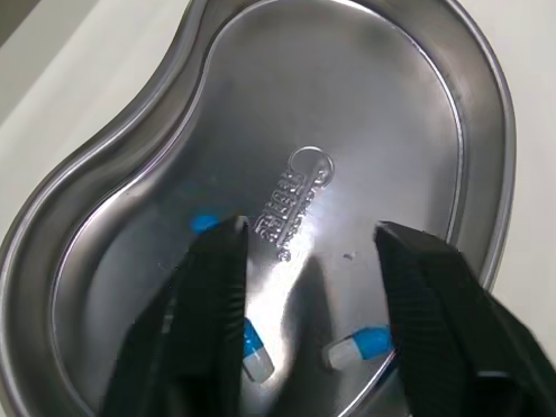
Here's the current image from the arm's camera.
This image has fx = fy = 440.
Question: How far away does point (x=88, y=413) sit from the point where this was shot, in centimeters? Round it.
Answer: 11 centimeters.

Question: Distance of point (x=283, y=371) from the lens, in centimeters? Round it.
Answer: 13 centimeters.

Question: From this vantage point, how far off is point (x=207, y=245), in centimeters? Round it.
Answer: 8 centimeters.

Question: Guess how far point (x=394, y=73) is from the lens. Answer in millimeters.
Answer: 162 millimeters.

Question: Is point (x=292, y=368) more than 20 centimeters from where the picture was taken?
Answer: No.

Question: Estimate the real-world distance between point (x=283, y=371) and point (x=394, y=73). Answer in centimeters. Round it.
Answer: 11 centimeters.

